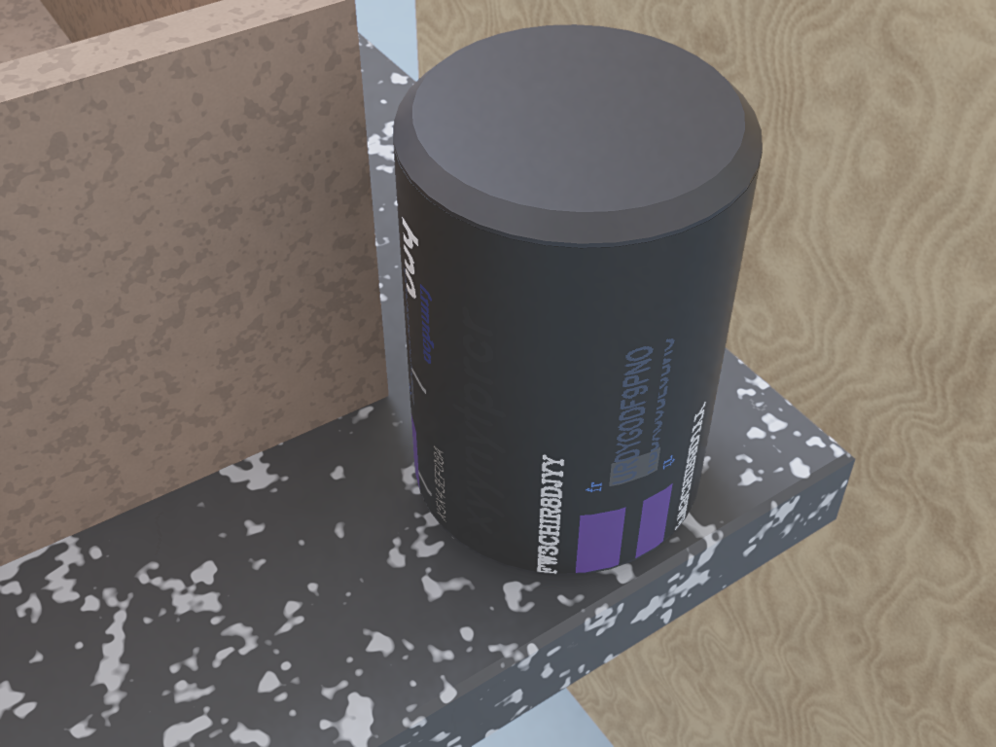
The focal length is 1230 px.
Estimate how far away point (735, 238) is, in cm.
24.3
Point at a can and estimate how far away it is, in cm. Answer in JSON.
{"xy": [568, 287], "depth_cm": 23.0}
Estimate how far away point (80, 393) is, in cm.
28.1
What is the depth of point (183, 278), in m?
0.277
